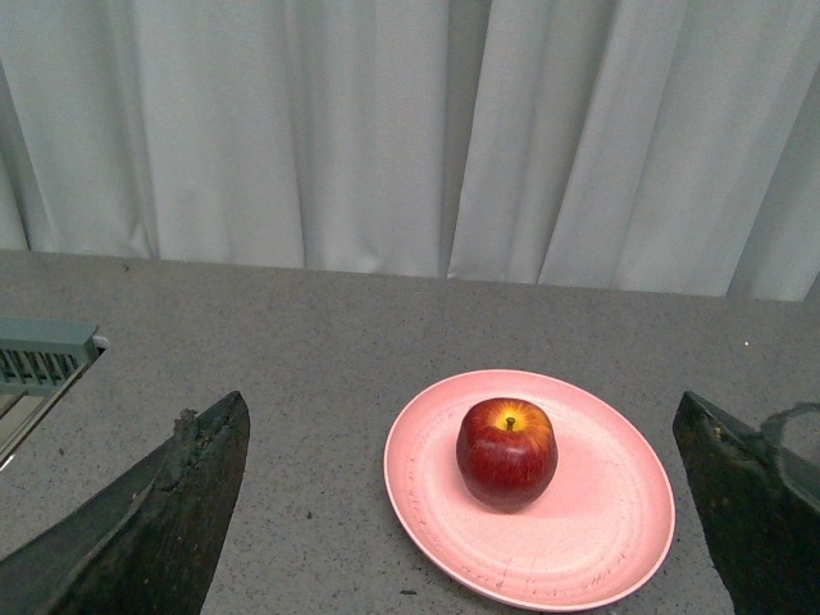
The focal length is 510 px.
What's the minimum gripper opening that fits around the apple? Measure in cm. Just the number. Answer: 7.2
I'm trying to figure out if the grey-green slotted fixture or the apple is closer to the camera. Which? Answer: apple
